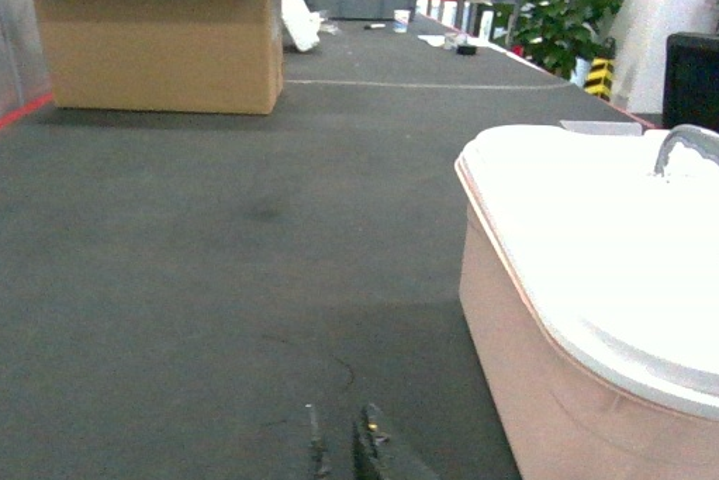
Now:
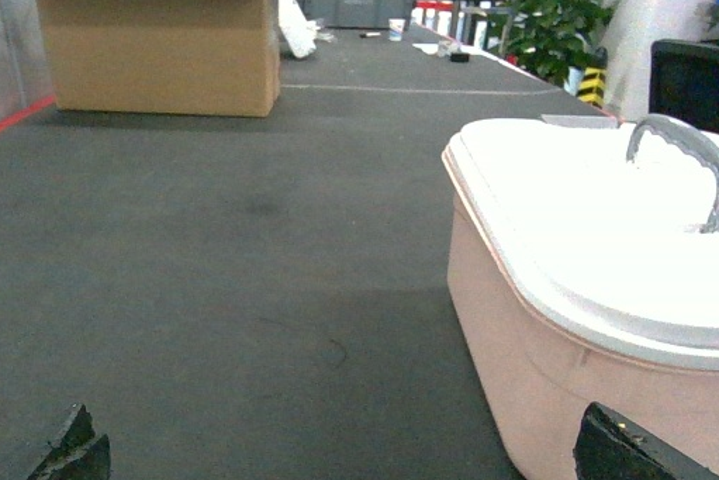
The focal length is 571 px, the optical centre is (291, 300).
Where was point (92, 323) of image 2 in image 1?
[87, 340]
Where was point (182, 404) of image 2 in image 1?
[181, 432]
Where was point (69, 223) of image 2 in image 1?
[66, 230]
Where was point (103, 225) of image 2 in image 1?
[101, 233]
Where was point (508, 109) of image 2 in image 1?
[517, 104]
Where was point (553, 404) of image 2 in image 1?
[581, 447]
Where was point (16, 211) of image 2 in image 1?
[11, 218]
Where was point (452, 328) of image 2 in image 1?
[465, 346]
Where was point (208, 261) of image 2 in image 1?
[210, 271]
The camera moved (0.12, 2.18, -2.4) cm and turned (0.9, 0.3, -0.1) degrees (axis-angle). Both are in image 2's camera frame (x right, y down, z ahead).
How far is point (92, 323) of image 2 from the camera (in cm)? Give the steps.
In image 1: (87, 340)
Lens distortion: small
Corrected for the turn = (87, 340) rotated by (-0.9, -0.3, 0.1) degrees = (83, 349)
Disparity in y = 349 - 323 = 26 px
Pixels from centre = 349 - 300 = 49 px
Depth = (focal length · move down - pixels from centre · move ahead) / disparity = (571 · 2.18 - 49 · (-2.4)) / 26 = (1244.78 - (-117.6)) / 26 = 1362.38 / 26 = 52.4 cm
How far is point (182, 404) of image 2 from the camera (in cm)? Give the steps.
In image 1: (181, 432)
Lens distortion: small
Corrected for the turn = (181, 432) rotated by (-0.9, -0.3, 0.1) degrees = (177, 441)
Disparity in y = 441 - 404 = 37 px
Pixels from centre = 441 - 300 = 141 px
Depth = (focal length · move down - pixels from centre · move ahead) / disparity = (571 · 2.18 - 141 · (-2.4)) / 37 = (1244.78 - (-338.4)) / 37 = 1583.18 / 37 = 42.8 cm
